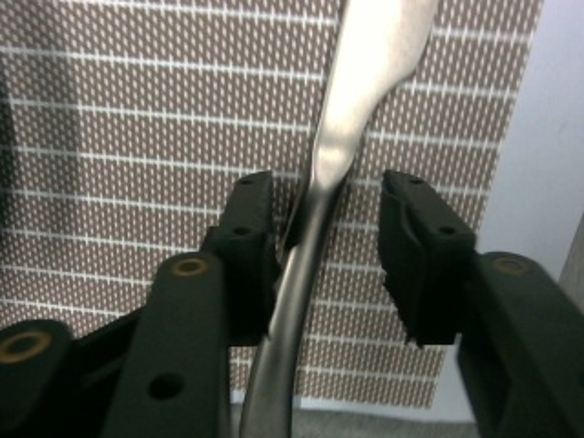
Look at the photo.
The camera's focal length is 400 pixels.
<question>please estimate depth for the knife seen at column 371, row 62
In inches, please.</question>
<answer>Approx. 3.7 in.</answer>
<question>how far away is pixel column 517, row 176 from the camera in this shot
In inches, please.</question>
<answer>Approx. 4.1 in.</answer>
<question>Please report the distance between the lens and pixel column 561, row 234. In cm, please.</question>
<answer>Approx. 11.1 cm.</answer>
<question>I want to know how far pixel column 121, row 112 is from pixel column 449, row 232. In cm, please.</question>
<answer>Approx. 8.7 cm.</answer>
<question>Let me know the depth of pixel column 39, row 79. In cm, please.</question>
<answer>Approx. 10.4 cm.</answer>
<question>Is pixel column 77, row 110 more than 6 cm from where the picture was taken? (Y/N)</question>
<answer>Y.</answer>
